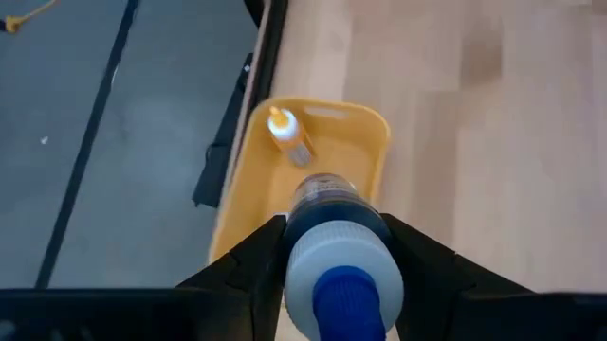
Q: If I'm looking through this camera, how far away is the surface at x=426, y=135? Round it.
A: Depth: 0.36 m.
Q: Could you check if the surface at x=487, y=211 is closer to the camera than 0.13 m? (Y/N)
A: N
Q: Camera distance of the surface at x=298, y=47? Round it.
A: That's 0.43 m.
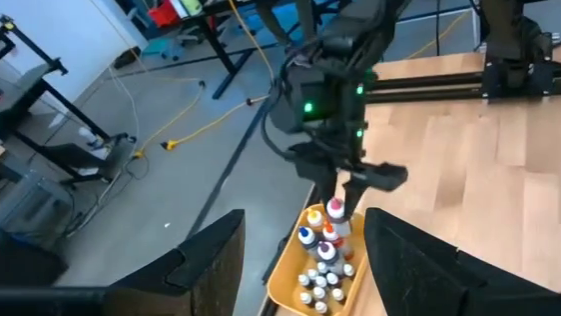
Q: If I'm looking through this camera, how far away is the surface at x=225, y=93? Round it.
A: Depth: 3.15 m.
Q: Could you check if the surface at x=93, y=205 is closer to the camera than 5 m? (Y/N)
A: Y
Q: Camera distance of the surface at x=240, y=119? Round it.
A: That's 2.72 m.
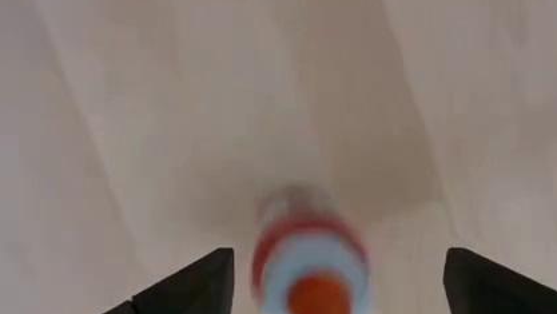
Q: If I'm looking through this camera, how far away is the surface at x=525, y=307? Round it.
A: Depth: 0.07 m.
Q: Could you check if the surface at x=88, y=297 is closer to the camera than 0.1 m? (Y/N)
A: N
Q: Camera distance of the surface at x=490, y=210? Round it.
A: That's 0.20 m.
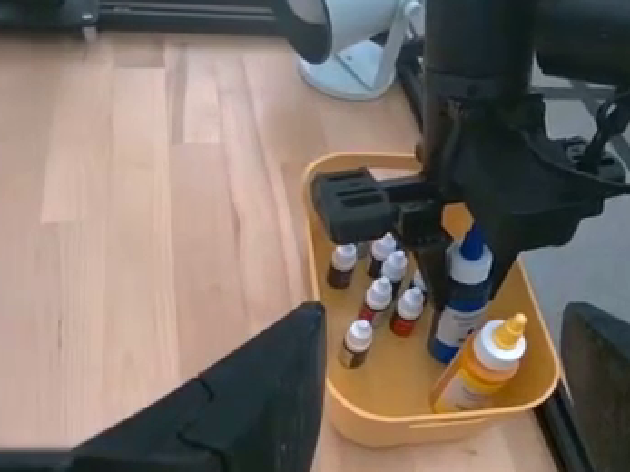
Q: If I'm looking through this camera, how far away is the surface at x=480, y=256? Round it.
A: Depth: 0.36 m.
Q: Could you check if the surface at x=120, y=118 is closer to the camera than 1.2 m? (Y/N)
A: Y
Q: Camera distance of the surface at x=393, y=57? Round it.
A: That's 0.57 m.
